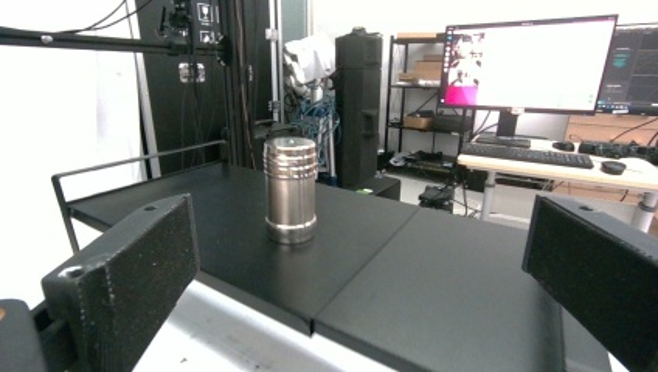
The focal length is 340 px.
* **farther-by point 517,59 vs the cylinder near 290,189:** 1.12m.
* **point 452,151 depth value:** 3.12m.
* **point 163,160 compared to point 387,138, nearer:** Point 163,160.
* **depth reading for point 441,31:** 2.81m.
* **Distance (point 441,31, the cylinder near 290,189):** 3.02m.
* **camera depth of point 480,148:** 1.35m.
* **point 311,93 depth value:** 2.52m.
